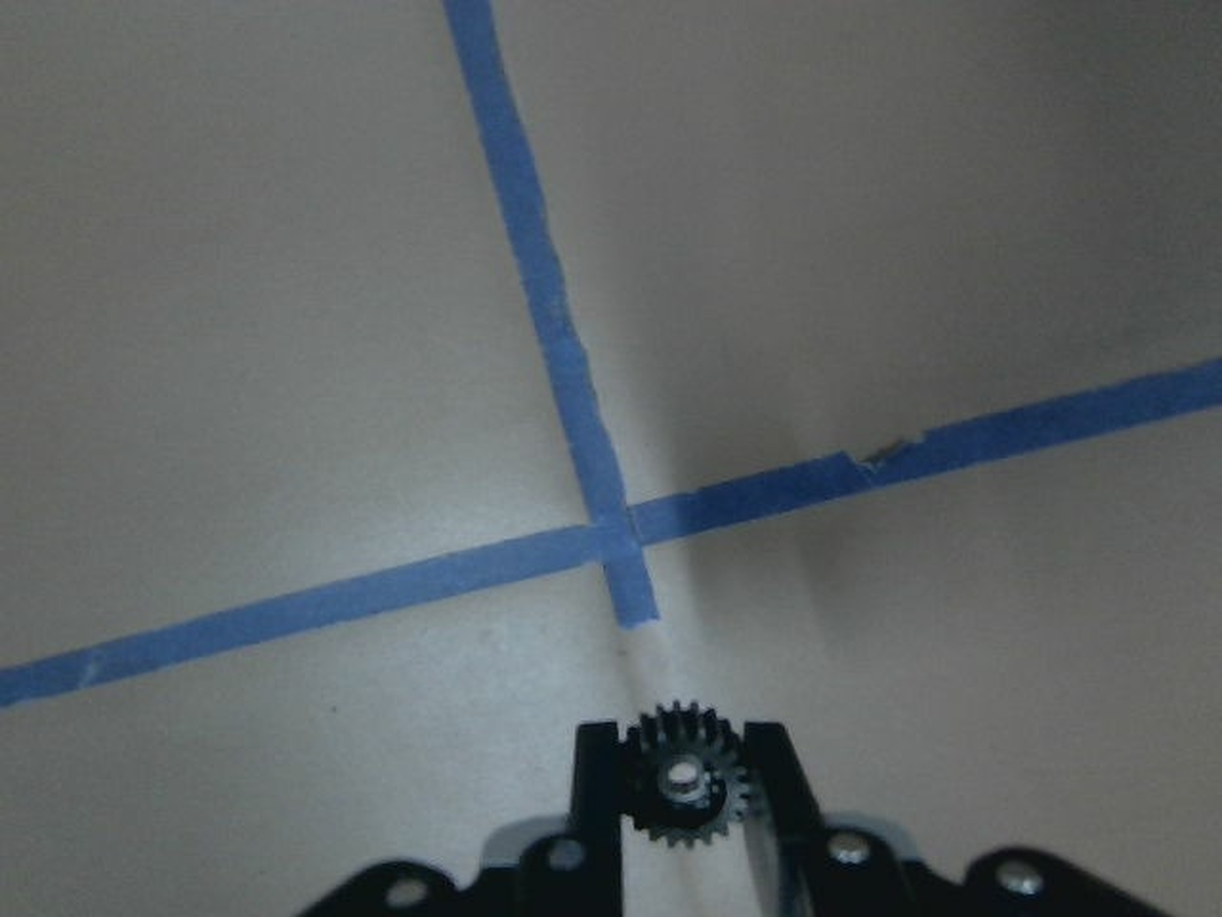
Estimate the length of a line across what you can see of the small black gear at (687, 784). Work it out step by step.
Physical span ≈ 2.2 cm
Endpoints: (683, 709), (691, 844)
Apparent span = √((691 - 683)² + (844 - 709)²) = 135 px
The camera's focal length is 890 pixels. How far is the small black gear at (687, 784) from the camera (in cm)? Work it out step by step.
Depth = focal length × physical span / apparent span = 890 × 2.2 / 135 = 14.5 cm
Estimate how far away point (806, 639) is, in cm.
20.3
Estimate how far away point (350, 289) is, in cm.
20.1
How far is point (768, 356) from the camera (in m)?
0.194
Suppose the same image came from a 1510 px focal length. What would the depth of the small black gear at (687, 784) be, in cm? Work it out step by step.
Depth = focal length × physical span / apparent span = 1510 × 2.2 / 135 = 24.6 cm
